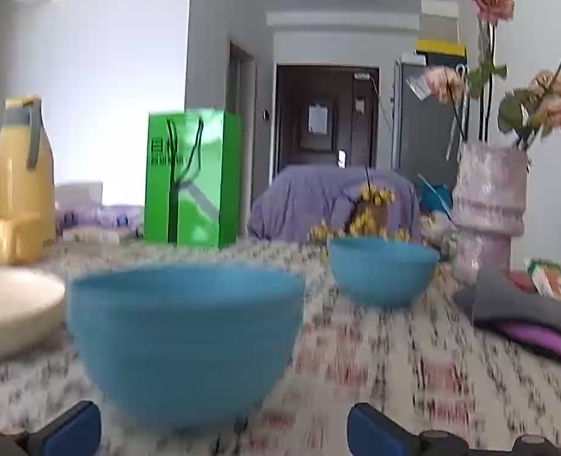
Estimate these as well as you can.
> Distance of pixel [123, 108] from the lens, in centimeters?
317.6 centimeters.
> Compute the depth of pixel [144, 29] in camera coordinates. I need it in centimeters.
305.9 centimeters.
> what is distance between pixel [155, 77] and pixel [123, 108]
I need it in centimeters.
34.7 centimeters.
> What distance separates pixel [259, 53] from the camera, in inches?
182.5 inches.
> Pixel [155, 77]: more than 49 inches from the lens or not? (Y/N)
Y.
